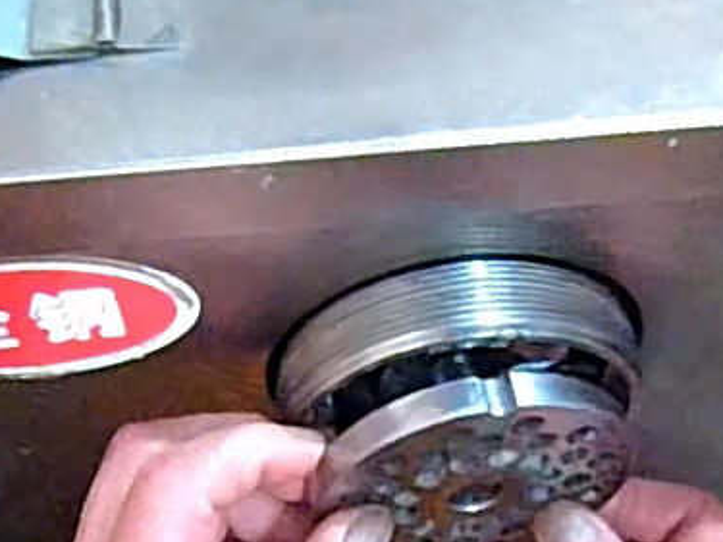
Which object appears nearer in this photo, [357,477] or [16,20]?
[16,20]

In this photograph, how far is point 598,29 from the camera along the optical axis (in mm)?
233

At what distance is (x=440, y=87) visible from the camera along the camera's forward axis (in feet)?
0.731

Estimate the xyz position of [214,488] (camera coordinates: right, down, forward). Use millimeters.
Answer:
(-31, 47, 235)

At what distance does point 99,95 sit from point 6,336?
0.068m

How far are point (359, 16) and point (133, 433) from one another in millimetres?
107

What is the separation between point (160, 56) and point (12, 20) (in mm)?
32

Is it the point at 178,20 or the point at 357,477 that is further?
the point at 357,477

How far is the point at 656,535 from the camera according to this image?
0.295m

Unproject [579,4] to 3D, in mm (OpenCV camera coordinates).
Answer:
(47, -57, 238)

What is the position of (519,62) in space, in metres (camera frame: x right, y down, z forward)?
(0.033, -0.043, 0.228)

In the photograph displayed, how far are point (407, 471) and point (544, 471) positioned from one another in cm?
3.8

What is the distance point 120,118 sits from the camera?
0.712ft

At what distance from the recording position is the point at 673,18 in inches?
9.27

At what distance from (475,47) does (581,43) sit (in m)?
0.022

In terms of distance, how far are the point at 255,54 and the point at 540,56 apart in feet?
0.194

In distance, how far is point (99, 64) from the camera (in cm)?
22.4

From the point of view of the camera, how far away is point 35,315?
249mm

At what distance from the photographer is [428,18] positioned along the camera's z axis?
9.29 inches

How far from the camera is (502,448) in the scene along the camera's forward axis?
258 millimetres

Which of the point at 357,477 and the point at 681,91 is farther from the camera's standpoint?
the point at 357,477
